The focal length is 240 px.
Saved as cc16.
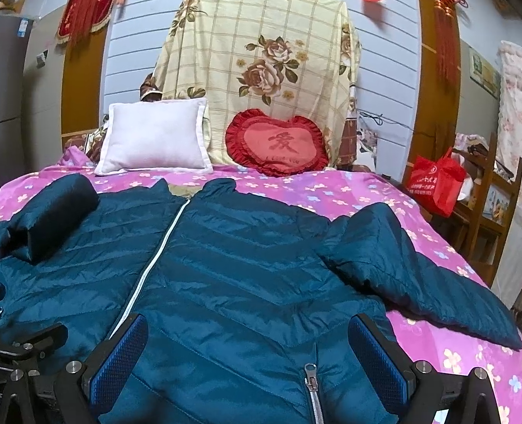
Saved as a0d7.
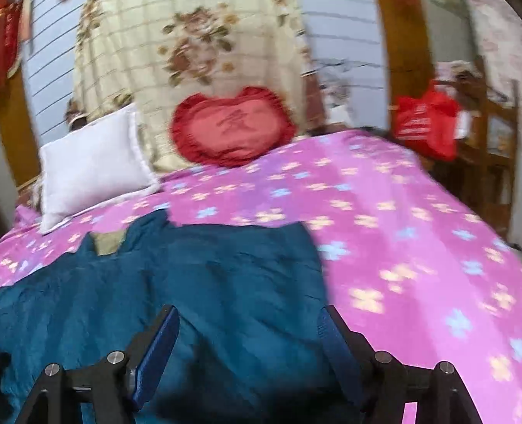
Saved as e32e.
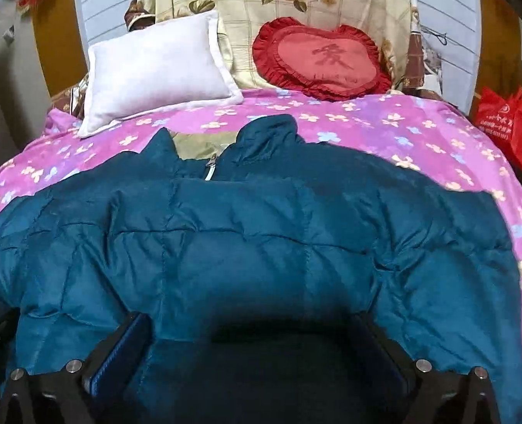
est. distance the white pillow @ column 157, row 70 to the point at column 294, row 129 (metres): 0.450
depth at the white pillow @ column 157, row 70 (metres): 0.486
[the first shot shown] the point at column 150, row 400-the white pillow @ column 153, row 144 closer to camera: point at column 150, row 400
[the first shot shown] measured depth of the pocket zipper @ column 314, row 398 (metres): 0.138
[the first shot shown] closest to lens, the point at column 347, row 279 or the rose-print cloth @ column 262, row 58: point at column 347, row 279
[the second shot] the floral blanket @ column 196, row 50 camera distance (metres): 0.736
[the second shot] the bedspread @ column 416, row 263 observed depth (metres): 0.276
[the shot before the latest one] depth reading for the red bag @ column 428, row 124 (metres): 0.761
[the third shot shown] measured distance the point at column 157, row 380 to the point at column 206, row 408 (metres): 0.028
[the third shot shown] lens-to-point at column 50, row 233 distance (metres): 0.141
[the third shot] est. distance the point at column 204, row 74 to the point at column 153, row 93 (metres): 0.133
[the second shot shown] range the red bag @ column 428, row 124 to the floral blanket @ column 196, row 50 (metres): 0.946
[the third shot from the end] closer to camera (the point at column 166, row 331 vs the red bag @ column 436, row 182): point at column 166, row 331
